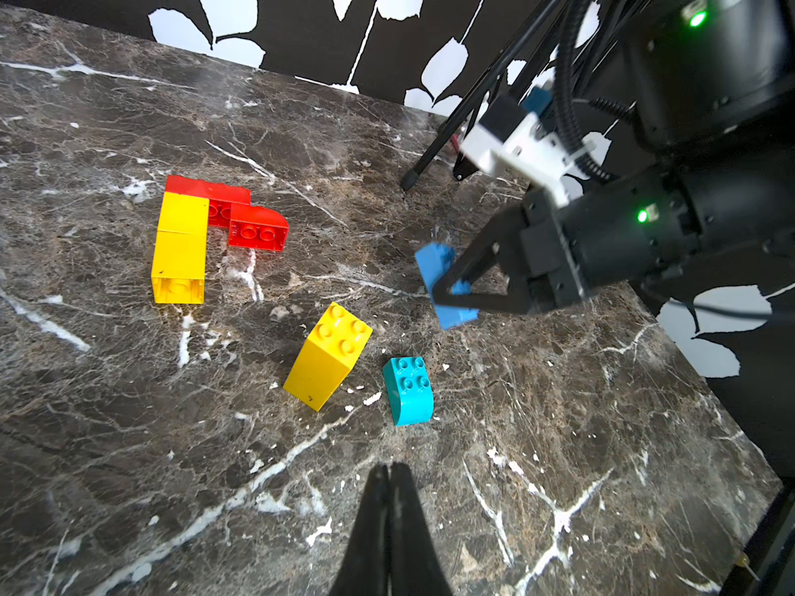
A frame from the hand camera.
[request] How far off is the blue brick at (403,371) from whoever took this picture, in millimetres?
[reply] 275 mm.
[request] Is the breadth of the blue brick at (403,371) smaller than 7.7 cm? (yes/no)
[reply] Yes.
